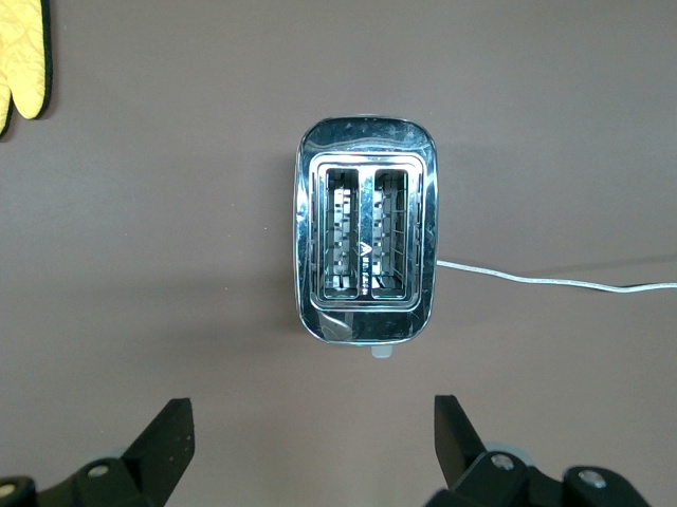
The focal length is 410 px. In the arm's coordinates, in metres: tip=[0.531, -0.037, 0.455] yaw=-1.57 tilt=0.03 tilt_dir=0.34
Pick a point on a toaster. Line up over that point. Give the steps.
Toaster: pixel (365, 254)
Where the gripper would land: (331, 287)
Error right in the picture ≈ 0.037 m
Error up in the picture ≈ 0.036 m
Picture right, in the arm's axes = (cos(yaw), sin(yaw)) = (cos(-1.57), sin(-1.57)) = (0.001, -1.000)
Picture up, in the arm's axes = (-sin(yaw), cos(yaw)) = (1.000, 0.001)
Move = error right · picture right + error up · picture up = 0.037 · (0.001, -1.000) + 0.036 · (1.000, 0.001) = (0.036, -0.037) m
Target = tip + move = (0.531, -0.037) + (0.036, -0.037) = (0.567, -0.074) m
Length of the move = √(0.036² + (-0.037)²) = 0.052 m
Already lined up (within 0.02 m)? 0.052 ≥ 0.02, so no
